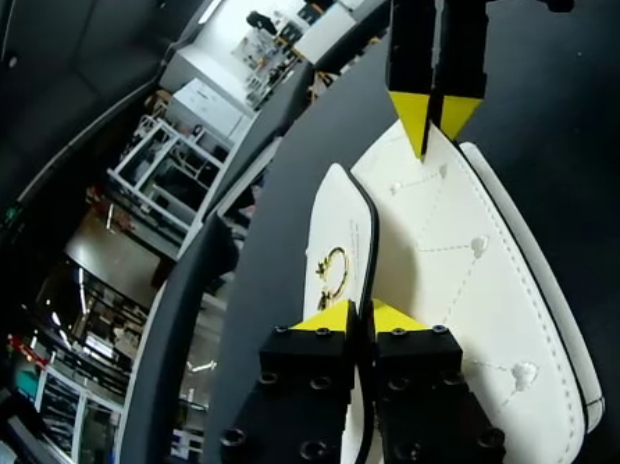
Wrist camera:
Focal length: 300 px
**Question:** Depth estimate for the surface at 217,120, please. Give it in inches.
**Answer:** Roughly 194.0 in

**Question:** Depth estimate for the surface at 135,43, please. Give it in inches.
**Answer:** Roughly 156.8 in

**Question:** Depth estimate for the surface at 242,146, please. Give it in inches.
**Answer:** Roughly 74.1 in

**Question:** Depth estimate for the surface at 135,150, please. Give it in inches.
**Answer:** Roughly 146.8 in

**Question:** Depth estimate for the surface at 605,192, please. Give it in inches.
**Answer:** Roughly 3.6 in

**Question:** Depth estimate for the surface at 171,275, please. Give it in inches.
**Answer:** Roughly 58.6 in

